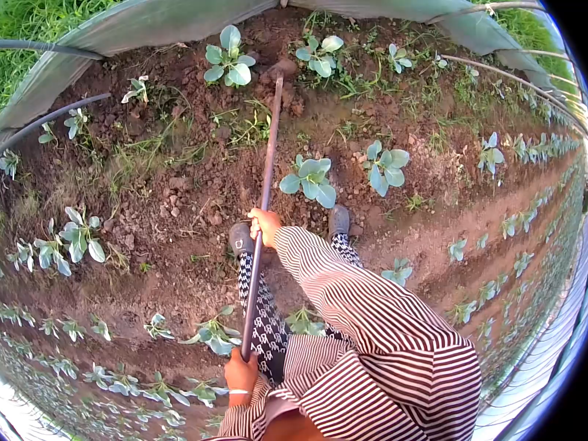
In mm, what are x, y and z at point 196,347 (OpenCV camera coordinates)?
(-580, 818, 1161)

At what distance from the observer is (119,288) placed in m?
0.979

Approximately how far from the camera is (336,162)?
1031mm

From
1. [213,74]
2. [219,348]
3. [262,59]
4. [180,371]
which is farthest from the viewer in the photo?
[180,371]

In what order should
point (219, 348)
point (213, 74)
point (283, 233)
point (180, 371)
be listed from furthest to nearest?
point (180, 371) > point (219, 348) > point (213, 74) > point (283, 233)

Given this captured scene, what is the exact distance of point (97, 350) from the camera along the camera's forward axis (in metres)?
1.041

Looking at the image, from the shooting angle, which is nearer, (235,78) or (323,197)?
(235,78)

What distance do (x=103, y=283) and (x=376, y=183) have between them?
1.597 meters

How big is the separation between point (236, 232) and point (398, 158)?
808 mm

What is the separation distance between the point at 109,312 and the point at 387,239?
5.512ft

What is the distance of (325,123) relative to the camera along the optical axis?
993 millimetres

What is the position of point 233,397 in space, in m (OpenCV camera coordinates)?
(-0.113, 0.388, 0.365)

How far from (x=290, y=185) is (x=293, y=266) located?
486 millimetres

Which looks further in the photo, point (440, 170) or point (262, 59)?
point (440, 170)

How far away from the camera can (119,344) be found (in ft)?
3.419

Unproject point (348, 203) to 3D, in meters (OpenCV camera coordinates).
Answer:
(0.268, -0.078, 1.075)

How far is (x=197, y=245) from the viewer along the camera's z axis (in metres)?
1.035

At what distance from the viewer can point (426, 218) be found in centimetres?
120.2

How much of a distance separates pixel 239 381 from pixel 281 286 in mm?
727

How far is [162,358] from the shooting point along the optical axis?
3.714ft

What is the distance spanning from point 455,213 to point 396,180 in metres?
0.670

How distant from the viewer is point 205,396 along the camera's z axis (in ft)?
3.382

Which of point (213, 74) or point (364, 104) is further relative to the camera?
point (364, 104)
